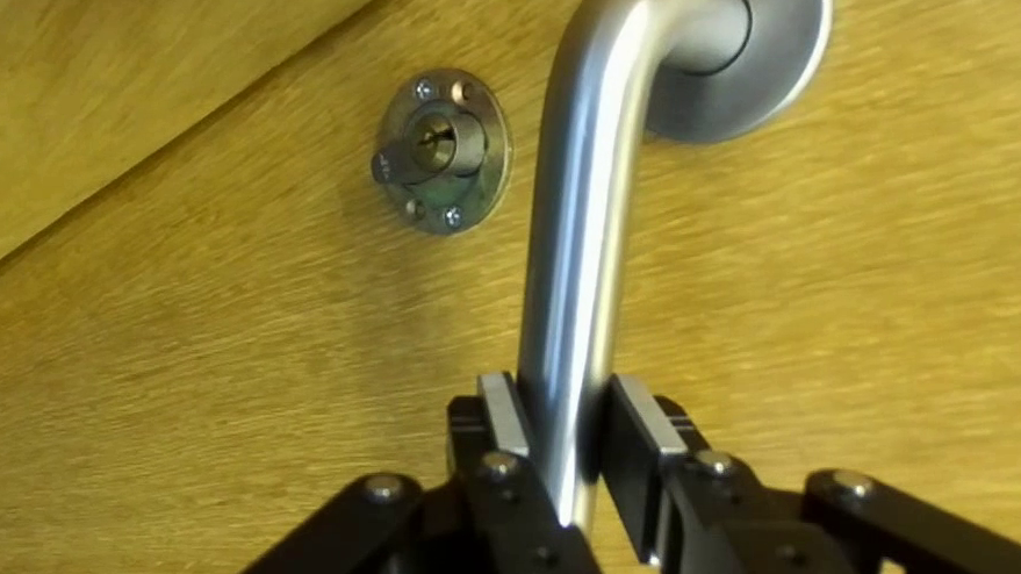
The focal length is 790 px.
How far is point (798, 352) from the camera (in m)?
0.183
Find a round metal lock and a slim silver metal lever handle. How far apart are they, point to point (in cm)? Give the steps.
Round metal lock: pixel (443, 157), depth ≈ 21.6 cm
Slim silver metal lever handle: pixel (670, 21), depth ≈ 15.2 cm
Offset across the image ≈ 4.2 cm
Depth offset = 21.6 - 15.2 = 6.4 cm
Distance = sqrt(offset across the image^2 + depth offset^2) = sqrt(4.2^2 + 6.4^2) = 7.7 cm
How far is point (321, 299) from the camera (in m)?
0.285
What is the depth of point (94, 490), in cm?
42.2
